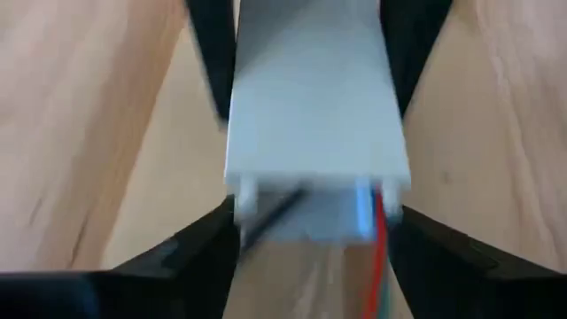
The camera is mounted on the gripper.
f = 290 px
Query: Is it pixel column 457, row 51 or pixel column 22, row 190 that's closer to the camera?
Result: pixel column 22, row 190
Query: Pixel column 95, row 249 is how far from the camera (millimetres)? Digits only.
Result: 113
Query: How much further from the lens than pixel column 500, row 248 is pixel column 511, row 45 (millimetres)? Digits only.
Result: 54
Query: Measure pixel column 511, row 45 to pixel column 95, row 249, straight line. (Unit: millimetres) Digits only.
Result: 265
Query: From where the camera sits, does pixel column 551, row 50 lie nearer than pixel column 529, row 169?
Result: no
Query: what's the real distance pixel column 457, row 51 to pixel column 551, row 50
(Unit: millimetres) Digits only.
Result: 74
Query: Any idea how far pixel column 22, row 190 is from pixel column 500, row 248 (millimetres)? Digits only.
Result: 215
